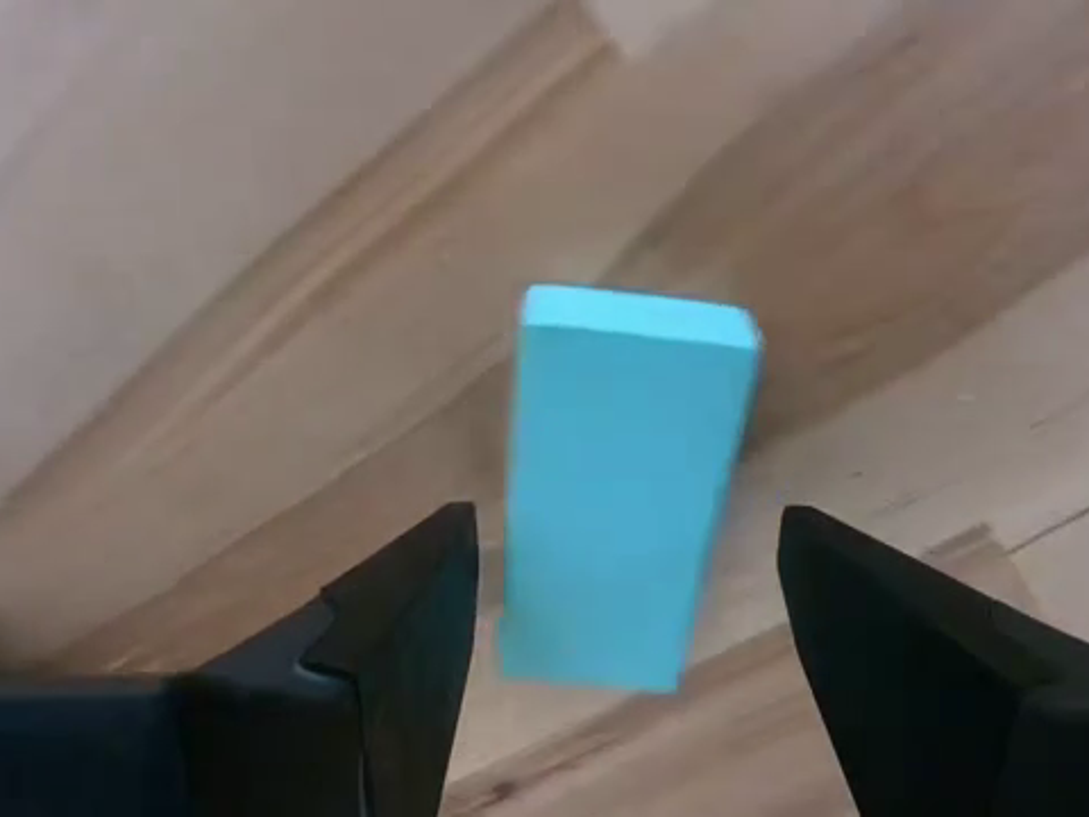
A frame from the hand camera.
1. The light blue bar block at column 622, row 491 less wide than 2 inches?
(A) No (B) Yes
B
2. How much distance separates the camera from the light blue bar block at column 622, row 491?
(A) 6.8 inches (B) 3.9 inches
B
